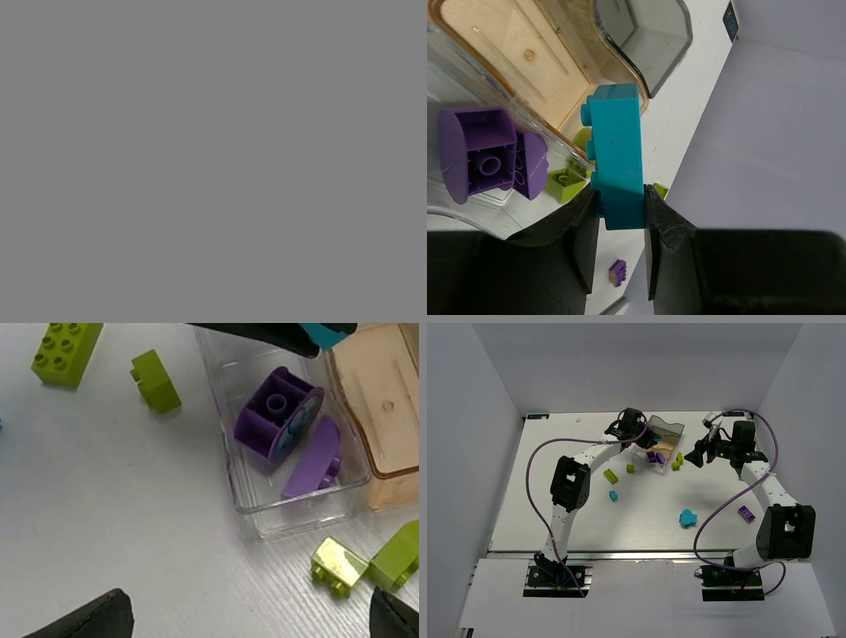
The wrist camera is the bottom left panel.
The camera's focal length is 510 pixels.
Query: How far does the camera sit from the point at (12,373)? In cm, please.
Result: 45.6
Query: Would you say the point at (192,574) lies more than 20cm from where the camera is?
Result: Yes.
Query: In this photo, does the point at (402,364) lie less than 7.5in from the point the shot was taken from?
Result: No.
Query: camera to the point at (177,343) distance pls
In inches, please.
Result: 17.2
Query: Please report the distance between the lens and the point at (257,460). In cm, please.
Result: 37.7
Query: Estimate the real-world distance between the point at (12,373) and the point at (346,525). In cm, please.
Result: 30.1
